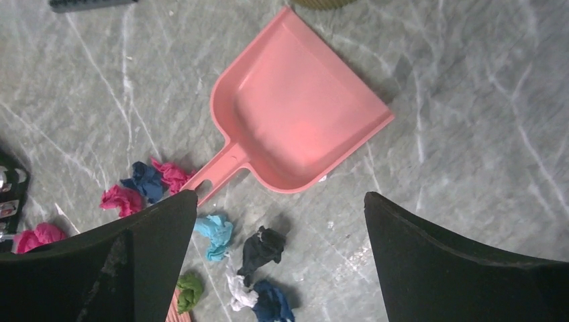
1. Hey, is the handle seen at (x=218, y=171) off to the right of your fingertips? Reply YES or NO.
NO.
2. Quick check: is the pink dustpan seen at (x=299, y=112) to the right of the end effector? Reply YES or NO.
YES.
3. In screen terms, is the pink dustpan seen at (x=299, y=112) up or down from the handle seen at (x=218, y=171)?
up
